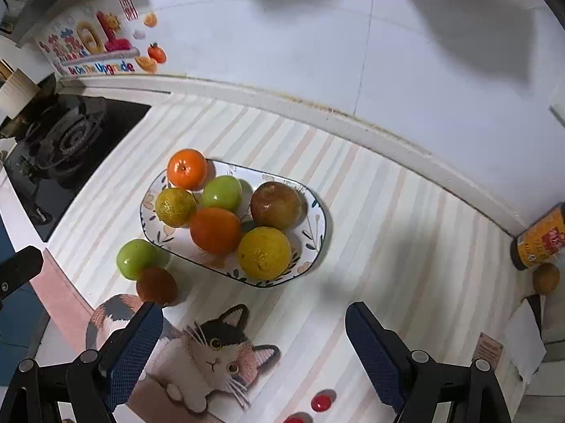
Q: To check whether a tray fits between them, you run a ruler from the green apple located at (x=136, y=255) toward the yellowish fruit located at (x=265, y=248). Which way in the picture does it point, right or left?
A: right
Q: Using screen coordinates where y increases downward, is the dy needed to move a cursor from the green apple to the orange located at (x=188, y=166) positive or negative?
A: negative
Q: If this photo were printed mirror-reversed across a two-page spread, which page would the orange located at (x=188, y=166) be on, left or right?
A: right
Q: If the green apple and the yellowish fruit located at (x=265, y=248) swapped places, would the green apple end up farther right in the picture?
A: yes
